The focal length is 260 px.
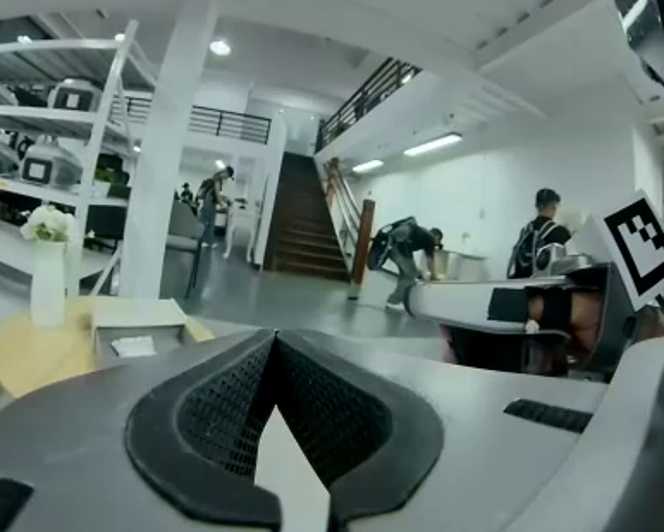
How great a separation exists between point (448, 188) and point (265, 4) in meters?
3.532

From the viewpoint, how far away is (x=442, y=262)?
3677 millimetres

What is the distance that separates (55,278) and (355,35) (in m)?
2.326

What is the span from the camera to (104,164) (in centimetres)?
182.6

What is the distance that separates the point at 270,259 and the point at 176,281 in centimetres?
145.6

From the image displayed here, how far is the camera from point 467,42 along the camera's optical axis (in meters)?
1.716

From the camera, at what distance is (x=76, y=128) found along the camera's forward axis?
37.08 inches

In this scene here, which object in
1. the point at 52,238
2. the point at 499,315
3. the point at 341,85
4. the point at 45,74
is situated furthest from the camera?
the point at 341,85

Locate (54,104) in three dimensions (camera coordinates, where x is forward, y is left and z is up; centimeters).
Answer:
(70.3, 146.5, 80.1)

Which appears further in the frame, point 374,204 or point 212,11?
point 374,204

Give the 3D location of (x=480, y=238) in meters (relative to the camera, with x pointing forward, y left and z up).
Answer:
(3.368, -1.970, 0.291)

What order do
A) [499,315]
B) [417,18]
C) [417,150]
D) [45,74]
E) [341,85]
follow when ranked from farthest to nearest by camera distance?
[341,85] > [417,150] > [417,18] > [45,74] > [499,315]

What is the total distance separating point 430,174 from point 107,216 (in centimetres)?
450.8

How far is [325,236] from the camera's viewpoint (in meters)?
4.475

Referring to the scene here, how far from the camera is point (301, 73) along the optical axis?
5.645m

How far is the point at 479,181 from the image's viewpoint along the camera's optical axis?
3.385 metres

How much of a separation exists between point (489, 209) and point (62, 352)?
157.84 inches

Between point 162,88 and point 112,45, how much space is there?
19.10 inches

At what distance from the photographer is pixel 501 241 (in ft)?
10.164

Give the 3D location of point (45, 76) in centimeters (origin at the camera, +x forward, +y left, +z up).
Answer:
(80.9, 201.7, 126.9)

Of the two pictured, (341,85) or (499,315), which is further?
(341,85)

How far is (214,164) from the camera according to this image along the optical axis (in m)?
6.879
